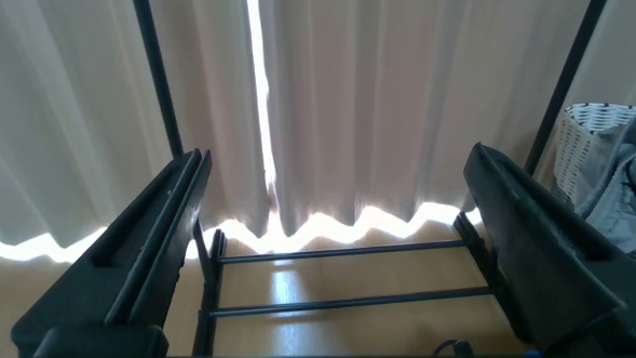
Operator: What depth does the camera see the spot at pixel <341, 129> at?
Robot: 901mm.
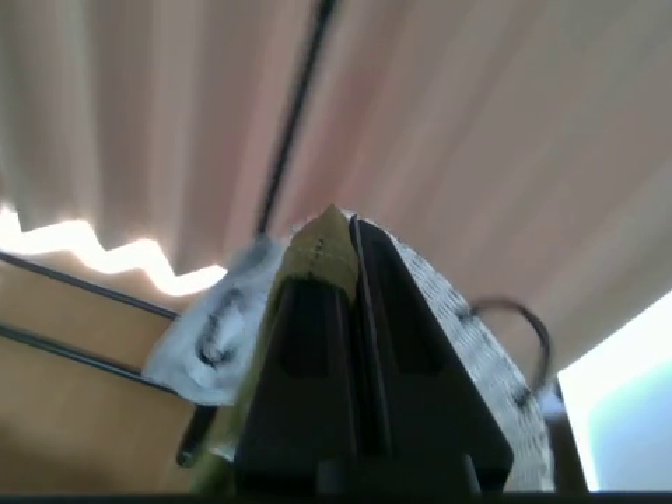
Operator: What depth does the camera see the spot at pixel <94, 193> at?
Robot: 973mm.
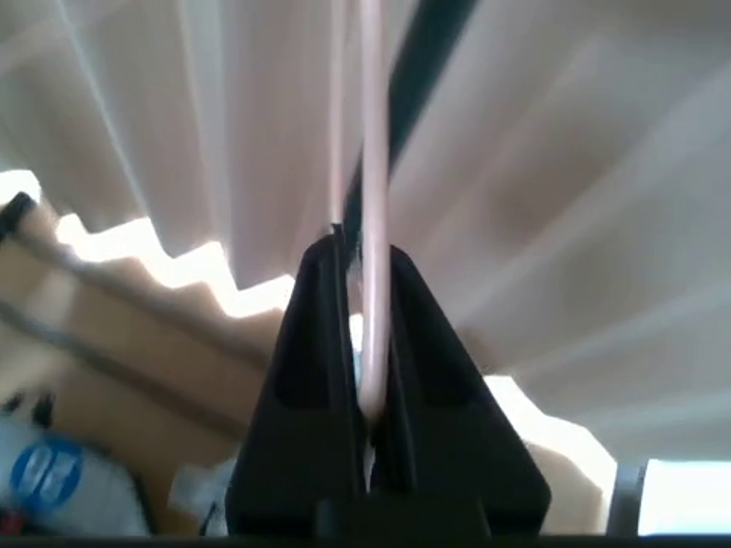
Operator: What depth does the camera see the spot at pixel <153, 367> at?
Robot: 997mm.
